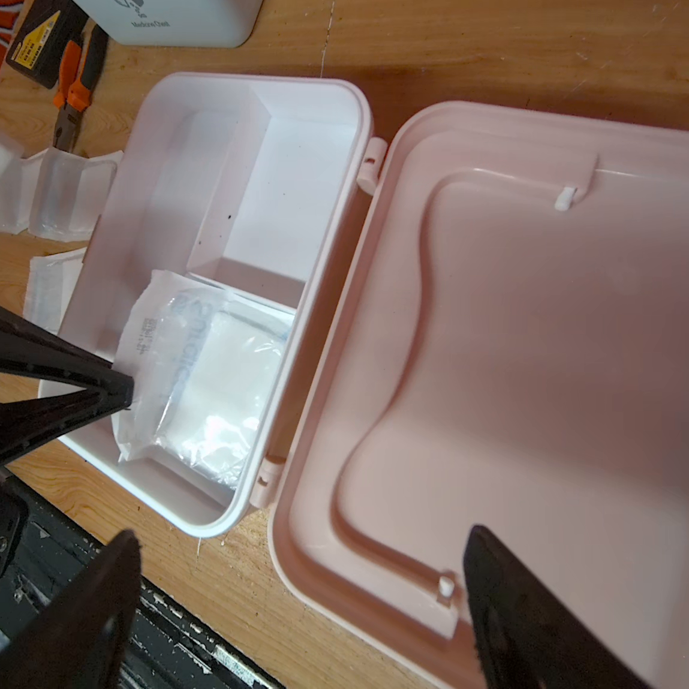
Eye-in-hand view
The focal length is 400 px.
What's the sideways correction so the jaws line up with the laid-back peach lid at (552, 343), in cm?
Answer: right by 10.6
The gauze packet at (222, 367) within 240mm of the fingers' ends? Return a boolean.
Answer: true
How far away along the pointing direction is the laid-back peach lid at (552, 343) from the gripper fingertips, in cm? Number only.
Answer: 9.0
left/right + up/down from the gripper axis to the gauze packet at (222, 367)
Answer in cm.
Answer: left by 4.8 / down by 3.5
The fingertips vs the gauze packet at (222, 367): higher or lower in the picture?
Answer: lower
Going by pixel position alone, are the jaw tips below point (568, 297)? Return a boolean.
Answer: true
